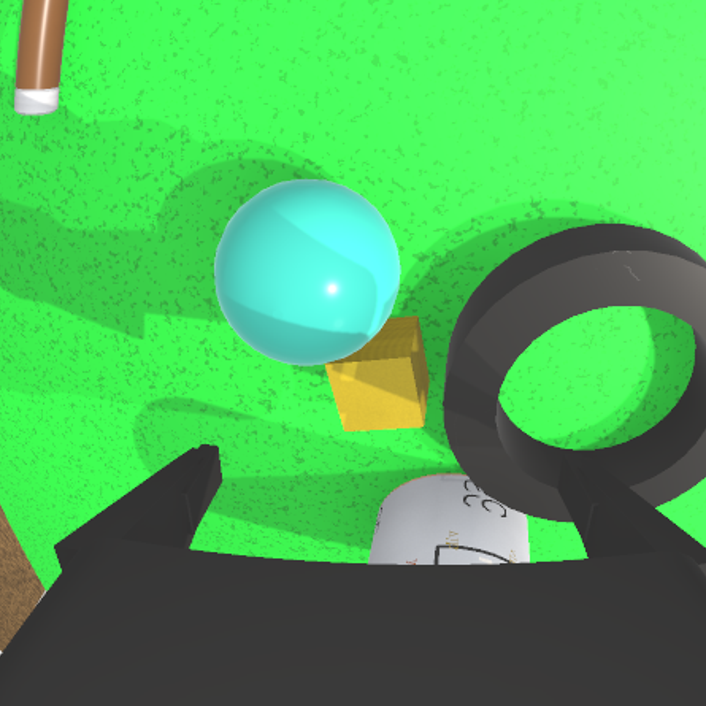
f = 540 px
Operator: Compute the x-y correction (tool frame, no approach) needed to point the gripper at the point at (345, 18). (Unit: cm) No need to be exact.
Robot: Move 1 centimeter to the left and 13 centimeters up to align with the point at (345, 18).
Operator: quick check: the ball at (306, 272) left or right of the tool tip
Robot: I'm going with left.
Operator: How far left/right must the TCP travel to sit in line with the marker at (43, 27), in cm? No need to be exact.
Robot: Probably 11 centimeters to the left.
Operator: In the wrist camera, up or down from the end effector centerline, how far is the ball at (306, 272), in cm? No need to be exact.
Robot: Target offset 6 centimeters up.
